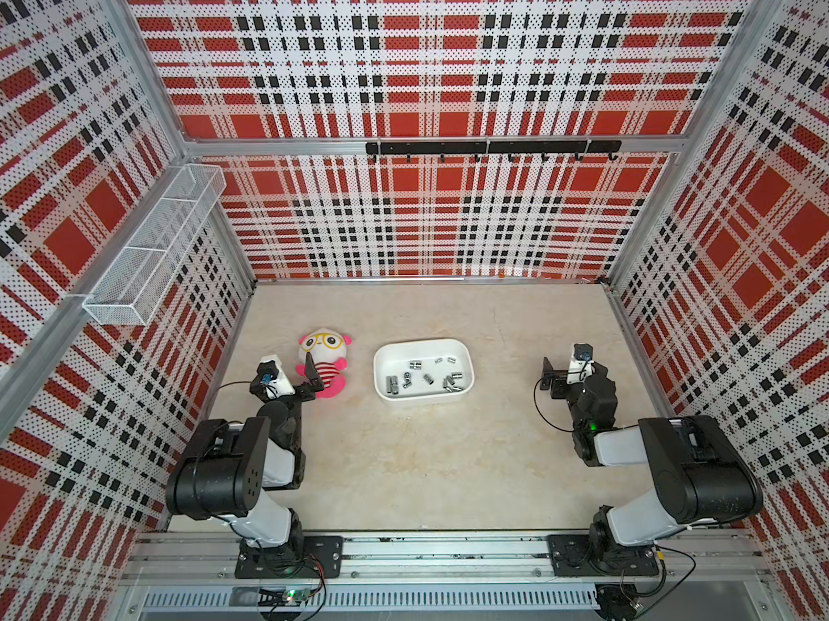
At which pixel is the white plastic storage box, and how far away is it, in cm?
(405, 369), 101.7 cm
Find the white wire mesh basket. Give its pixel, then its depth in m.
(129, 293), 0.694 m
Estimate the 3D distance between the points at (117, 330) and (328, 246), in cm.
61.2
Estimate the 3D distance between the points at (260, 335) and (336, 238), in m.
0.364
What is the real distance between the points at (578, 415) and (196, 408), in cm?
91.5
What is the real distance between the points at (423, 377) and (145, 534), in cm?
68.0
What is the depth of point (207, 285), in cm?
104.5
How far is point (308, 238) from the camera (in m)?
1.170
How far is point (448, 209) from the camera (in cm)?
109.4
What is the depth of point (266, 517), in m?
0.575
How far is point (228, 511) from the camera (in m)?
0.457
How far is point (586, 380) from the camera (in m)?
0.739
